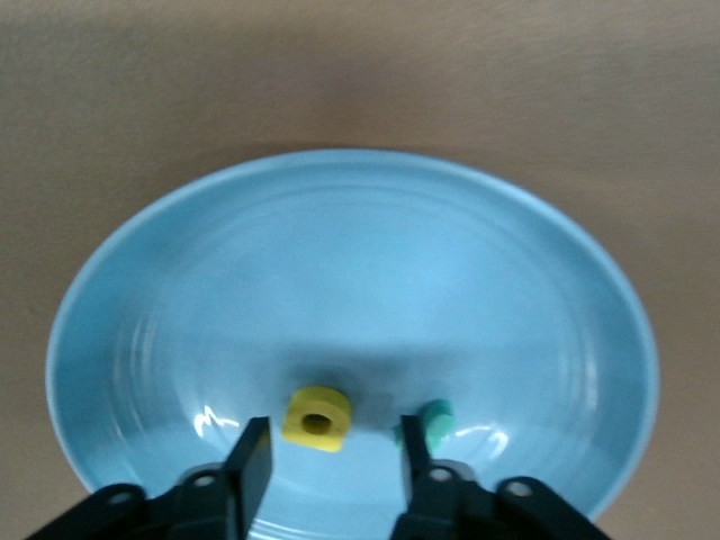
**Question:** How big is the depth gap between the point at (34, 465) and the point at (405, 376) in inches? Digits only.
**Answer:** 1.1

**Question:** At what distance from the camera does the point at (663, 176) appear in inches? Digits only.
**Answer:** 5.2

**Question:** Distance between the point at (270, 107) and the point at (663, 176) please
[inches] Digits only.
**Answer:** 4.7

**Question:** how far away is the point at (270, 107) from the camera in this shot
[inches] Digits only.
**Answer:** 4.9

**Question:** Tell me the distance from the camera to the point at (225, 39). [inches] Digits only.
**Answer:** 4.5

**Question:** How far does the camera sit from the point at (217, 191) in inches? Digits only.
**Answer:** 4.6

